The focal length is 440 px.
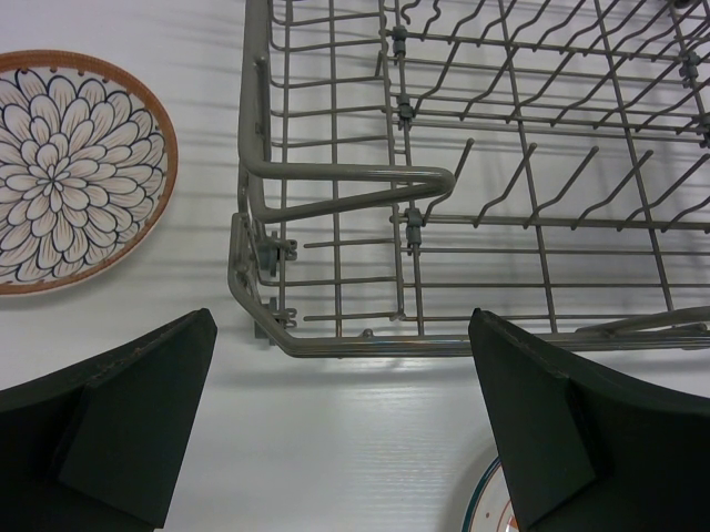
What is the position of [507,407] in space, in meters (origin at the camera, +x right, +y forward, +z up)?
(0.038, 0.112, -0.036)

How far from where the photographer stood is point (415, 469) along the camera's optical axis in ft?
1.040

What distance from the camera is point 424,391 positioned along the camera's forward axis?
336 millimetres

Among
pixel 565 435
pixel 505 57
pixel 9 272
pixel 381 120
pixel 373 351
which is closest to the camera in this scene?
pixel 565 435

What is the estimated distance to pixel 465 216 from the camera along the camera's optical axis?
1.228 ft

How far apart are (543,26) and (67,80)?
0.470m

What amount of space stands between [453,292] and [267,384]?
164 mm

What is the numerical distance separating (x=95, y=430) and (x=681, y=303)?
0.456m

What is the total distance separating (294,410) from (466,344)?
0.160 meters

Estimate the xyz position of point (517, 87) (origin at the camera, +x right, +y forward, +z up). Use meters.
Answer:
(0.160, 0.436, 0.182)

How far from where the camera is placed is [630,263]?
39.2 cm

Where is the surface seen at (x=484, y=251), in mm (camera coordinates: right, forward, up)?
(107, 373, 13)

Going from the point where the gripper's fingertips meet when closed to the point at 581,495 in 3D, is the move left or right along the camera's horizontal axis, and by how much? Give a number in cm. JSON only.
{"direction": "right", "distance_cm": 4.6}

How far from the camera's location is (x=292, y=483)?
0.995 feet

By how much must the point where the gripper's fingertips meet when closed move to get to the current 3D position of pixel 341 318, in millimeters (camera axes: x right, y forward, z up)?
(-7, 188, -22)

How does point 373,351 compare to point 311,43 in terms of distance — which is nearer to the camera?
point 373,351

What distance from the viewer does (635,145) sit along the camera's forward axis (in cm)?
43.6

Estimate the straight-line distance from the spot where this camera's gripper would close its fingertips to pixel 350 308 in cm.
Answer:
19.4

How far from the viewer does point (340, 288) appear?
1.137 ft

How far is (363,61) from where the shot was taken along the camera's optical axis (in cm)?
42.2

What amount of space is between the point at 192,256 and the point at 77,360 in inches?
4.29

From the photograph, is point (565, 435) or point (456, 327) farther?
point (456, 327)

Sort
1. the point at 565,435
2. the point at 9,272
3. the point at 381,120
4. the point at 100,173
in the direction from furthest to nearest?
the point at 381,120 → the point at 100,173 → the point at 9,272 → the point at 565,435

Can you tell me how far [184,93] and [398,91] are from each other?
19.7 centimetres

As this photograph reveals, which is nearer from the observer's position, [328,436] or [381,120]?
[328,436]

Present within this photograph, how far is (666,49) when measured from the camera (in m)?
0.475

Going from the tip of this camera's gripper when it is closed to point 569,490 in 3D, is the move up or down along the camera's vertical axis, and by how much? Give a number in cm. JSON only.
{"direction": "down", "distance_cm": 2.3}
